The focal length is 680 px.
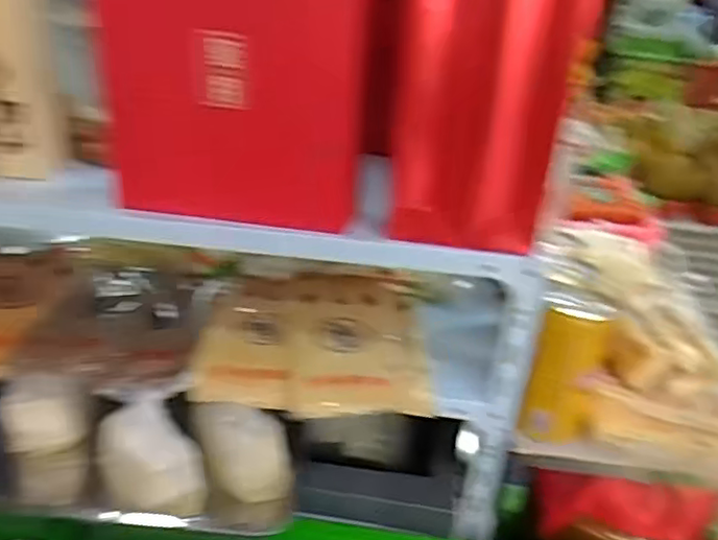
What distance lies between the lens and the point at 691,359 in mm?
832

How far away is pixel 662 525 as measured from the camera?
948mm

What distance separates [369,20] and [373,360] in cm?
39.5

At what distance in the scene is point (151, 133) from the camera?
821 mm

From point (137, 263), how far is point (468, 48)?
25.02 inches

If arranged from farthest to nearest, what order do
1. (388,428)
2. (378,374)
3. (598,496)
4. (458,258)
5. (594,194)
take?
1. (594,194)
2. (388,428)
3. (598,496)
4. (378,374)
5. (458,258)

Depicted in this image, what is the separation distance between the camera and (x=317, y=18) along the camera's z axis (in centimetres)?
75.0

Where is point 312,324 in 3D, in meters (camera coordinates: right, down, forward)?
(-0.064, 0.076, 0.927)

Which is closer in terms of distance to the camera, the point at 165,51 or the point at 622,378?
the point at 165,51

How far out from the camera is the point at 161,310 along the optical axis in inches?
38.37

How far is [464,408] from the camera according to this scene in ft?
2.833

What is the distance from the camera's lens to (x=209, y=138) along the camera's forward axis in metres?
0.819

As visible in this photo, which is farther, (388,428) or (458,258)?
(388,428)

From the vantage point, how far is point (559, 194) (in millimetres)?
1339

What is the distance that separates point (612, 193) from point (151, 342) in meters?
0.939

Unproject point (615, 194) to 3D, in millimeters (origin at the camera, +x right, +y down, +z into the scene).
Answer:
(497, -141, 1367)

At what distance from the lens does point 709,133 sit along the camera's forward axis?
2.466 m

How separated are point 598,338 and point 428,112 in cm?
33.3

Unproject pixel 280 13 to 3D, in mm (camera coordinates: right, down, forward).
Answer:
(-85, -270, 757)

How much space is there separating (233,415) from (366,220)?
30.2 cm

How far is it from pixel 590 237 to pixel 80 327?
863 mm

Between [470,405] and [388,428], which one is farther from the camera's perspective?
[388,428]

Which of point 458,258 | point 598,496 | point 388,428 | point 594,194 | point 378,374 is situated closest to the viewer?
point 458,258
